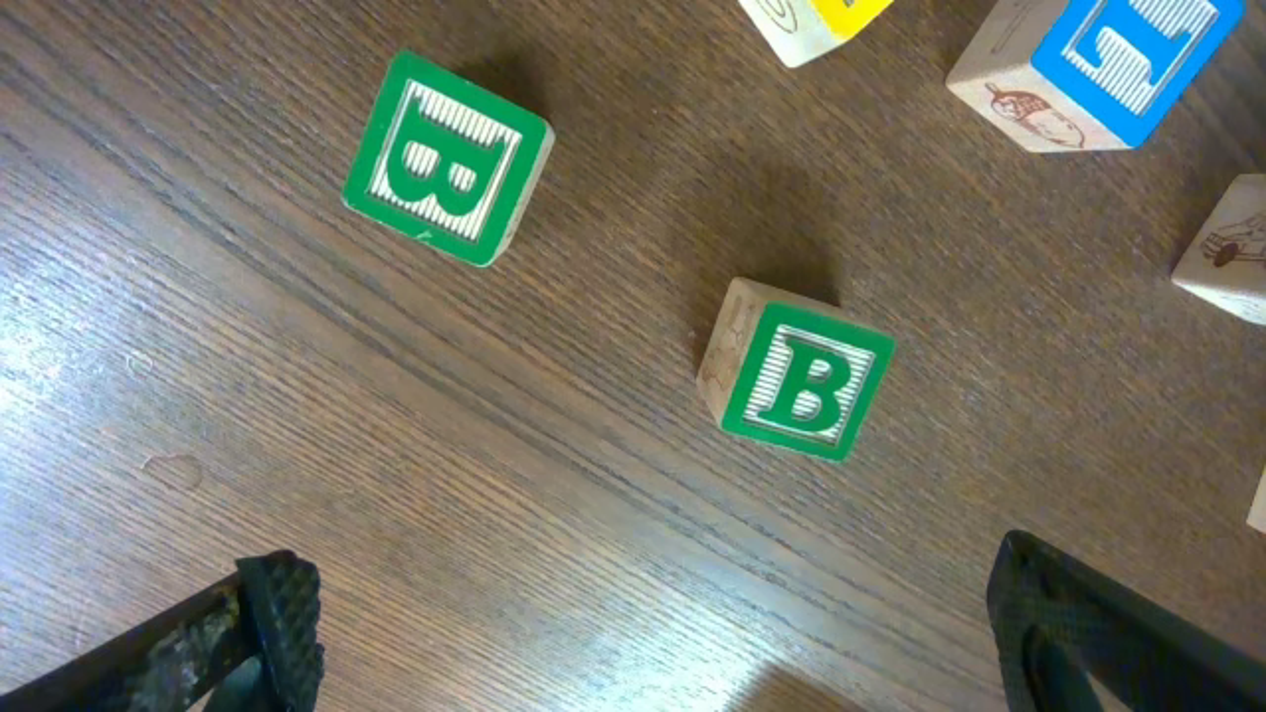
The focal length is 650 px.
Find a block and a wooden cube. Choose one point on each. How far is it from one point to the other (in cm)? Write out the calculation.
Block: at (455, 145), depth: about 11.8 cm
Wooden cube: at (806, 28), depth: about 12.6 cm
Offset across the image: about 7.1 cm
Depth offset = 12.6 - 11.8 = 0.8 cm
Total distance = sqrt(offset across the image^2 + depth offset^2) = sqrt(7.1^2 + 0.8^2) = 7.1 cm
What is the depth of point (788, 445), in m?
0.139
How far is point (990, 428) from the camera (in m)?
0.175
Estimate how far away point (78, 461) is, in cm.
16.0
